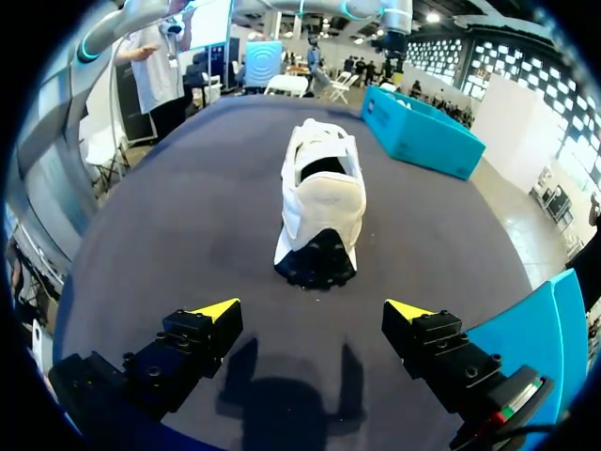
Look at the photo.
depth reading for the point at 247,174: 32 centimeters
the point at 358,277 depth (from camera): 22 centimeters
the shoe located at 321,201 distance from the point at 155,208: 29 centimeters
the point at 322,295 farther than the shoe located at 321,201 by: 6 centimeters
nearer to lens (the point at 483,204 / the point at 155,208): The point at 155,208
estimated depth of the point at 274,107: 62 centimeters
